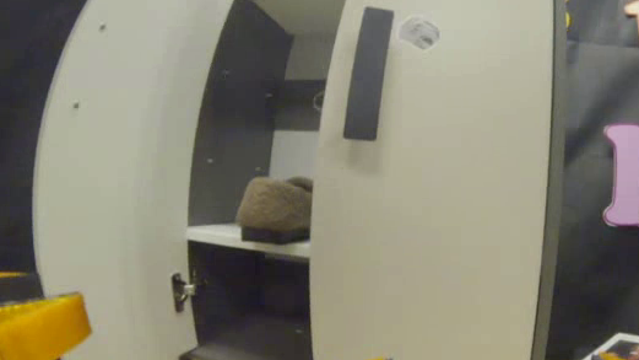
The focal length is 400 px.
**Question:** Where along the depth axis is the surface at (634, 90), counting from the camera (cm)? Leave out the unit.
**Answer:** 79.3

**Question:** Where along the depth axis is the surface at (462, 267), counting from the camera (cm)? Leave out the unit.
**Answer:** 35.6

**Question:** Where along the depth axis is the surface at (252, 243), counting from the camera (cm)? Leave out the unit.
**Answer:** 51.0

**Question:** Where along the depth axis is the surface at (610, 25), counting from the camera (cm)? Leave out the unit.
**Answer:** 84.7

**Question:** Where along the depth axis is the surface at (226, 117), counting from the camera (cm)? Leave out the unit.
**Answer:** 66.6

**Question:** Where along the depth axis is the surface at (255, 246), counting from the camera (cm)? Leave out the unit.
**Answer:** 50.7

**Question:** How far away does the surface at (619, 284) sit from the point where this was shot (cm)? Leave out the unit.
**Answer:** 75.0

